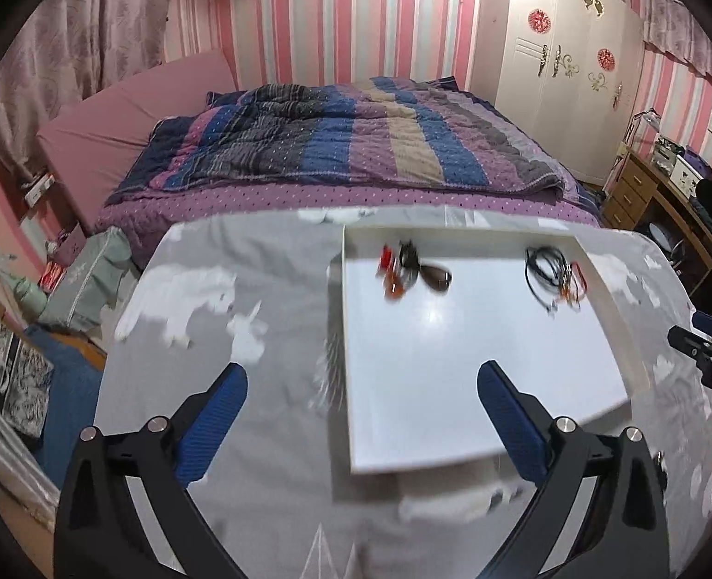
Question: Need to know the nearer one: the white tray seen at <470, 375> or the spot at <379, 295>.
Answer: white tray seen at <470, 375>

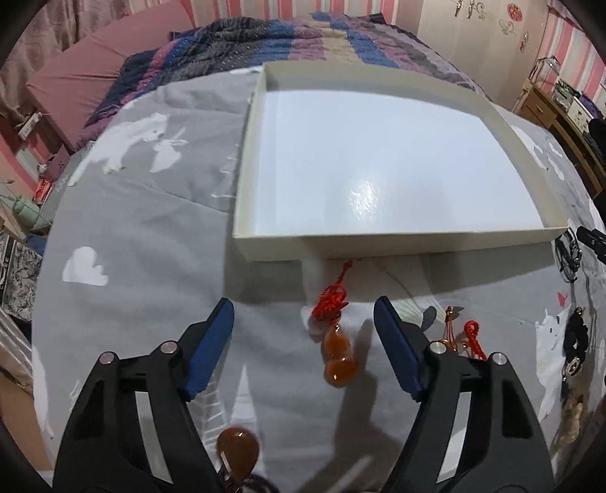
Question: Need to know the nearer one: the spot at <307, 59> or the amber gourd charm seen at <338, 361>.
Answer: amber gourd charm seen at <338, 361>

